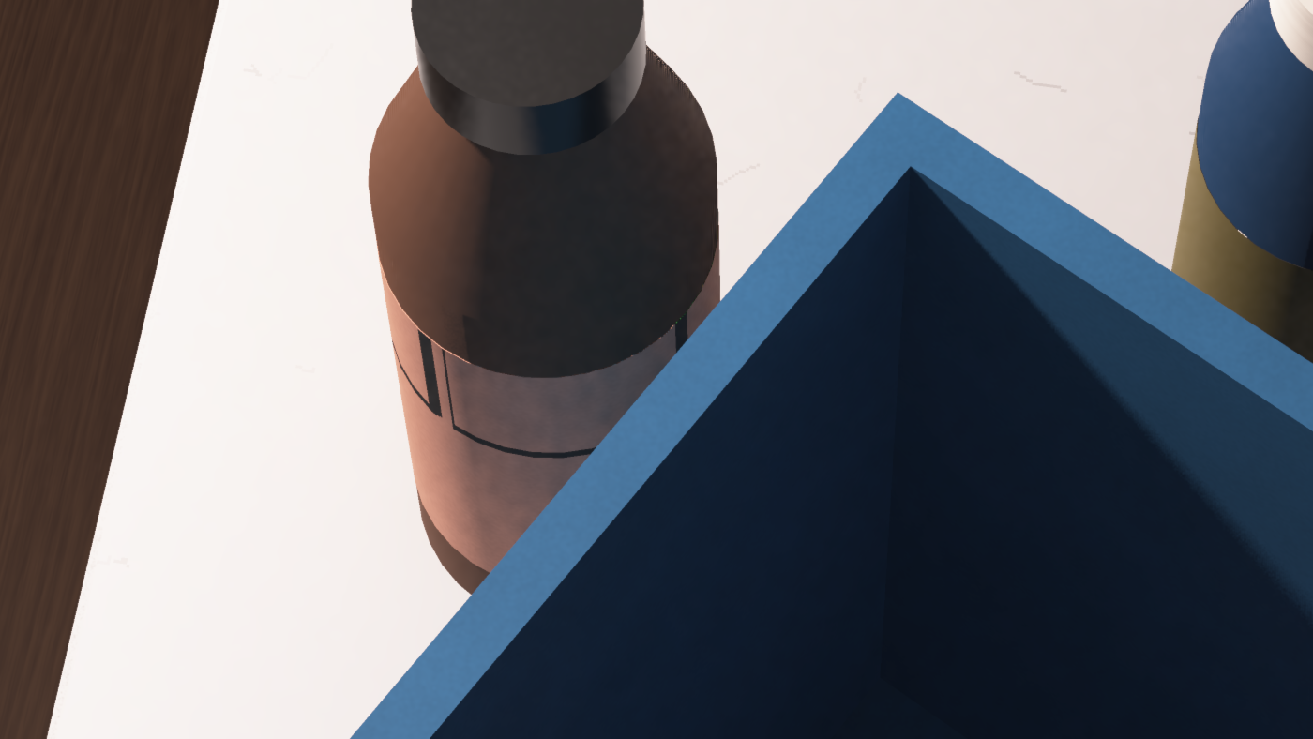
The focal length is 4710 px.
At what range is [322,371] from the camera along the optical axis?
29.59 inches

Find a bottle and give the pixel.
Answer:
(534,250)

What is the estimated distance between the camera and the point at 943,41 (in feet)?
2.54

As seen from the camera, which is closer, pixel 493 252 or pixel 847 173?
pixel 847 173

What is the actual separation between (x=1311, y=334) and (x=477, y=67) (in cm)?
14.7

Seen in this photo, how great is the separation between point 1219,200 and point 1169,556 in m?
0.07

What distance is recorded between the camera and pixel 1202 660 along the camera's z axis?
24.95 inches

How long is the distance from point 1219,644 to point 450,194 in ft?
0.39

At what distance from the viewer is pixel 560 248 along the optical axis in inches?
24.67

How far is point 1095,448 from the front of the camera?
603mm

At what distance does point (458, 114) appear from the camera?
1.993 ft

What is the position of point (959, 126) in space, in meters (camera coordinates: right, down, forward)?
(0.049, -0.040, 0.768)

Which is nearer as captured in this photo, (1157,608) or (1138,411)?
(1138,411)

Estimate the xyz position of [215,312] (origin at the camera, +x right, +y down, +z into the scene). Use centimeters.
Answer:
(-7.1, -0.9, 75.7)

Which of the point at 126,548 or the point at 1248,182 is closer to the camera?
the point at 1248,182

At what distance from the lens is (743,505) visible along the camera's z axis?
23.57 inches

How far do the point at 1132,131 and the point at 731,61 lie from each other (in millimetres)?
67

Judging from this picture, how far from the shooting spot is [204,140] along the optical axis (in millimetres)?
770
